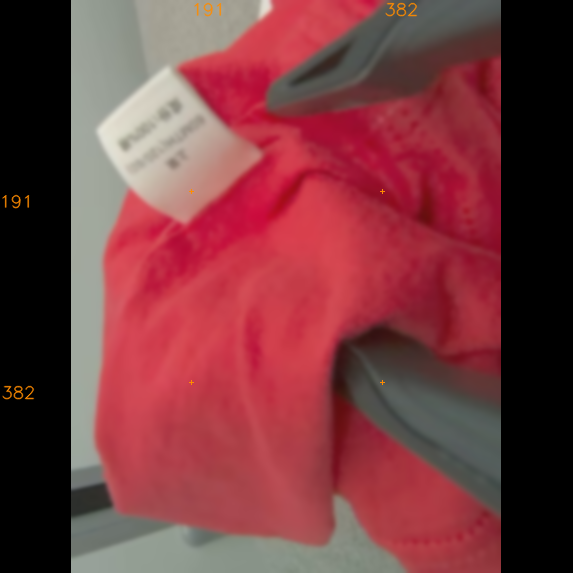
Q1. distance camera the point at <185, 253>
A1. 0.108 m

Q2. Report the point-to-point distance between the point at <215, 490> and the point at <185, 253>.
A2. 0.048 m

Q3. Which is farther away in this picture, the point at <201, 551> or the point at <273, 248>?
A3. the point at <201, 551>

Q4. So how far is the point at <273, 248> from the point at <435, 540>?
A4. 0.062 m

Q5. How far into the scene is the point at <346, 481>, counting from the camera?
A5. 0.107 m

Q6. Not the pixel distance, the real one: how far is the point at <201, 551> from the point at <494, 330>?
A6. 0.555 m

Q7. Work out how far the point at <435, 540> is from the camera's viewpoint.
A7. 0.102 m

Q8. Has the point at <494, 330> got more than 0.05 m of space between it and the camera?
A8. yep

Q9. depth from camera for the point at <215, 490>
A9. 0.108 m

